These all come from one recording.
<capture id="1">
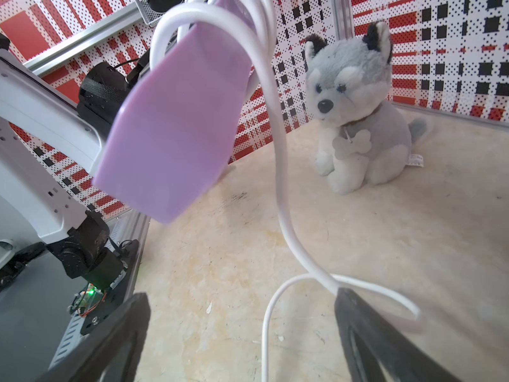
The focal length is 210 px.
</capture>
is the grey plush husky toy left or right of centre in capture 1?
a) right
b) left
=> a
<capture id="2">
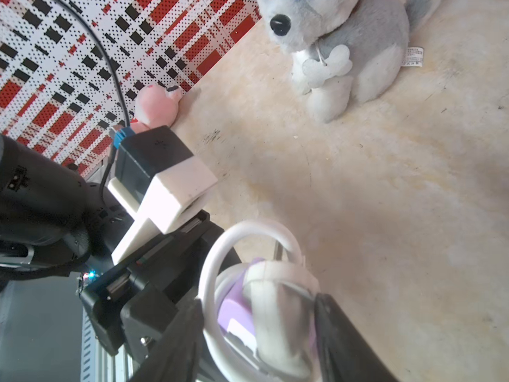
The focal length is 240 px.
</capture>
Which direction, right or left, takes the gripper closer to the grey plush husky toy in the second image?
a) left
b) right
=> b
